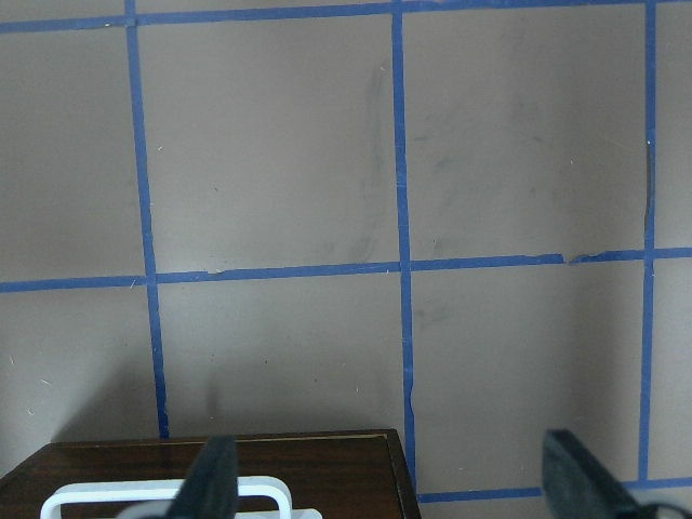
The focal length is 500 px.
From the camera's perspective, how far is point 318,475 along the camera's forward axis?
0.42 metres

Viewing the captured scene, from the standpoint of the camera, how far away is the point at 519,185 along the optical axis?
0.48 m

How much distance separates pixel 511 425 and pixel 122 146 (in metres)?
0.47

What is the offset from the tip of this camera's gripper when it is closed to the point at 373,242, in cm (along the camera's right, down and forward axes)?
(1.0, -7.3, 32.5)

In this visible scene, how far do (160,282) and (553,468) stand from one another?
0.42 metres

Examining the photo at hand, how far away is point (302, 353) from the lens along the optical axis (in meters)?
0.49

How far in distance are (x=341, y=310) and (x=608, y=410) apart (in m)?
0.29

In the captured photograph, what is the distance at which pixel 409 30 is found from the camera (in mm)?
465

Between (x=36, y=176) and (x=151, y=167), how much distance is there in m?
0.11

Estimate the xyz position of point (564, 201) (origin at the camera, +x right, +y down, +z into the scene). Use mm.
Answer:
(206, -53, 484)

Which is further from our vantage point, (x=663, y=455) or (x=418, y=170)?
(x=663, y=455)

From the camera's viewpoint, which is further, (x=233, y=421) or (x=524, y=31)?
(x=233, y=421)

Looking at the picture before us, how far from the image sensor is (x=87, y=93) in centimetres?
46.5

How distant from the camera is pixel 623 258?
49.2cm

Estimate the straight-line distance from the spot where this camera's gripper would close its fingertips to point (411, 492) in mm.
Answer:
267

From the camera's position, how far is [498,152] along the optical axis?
479 millimetres

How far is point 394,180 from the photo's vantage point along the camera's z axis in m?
0.48

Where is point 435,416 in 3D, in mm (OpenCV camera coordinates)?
(83, 162, 504)

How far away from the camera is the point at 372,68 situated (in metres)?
0.47

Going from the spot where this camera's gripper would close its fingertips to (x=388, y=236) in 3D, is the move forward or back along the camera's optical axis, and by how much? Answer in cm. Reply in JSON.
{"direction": "forward", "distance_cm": 32.5}

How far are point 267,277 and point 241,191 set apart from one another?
86 mm

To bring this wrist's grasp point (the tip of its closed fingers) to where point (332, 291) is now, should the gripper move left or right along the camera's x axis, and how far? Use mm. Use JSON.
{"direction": "left", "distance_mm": 30}

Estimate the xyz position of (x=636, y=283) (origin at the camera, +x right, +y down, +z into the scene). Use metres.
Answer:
(0.281, 0.027, 0.494)

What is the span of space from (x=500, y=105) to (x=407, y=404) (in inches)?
12.05
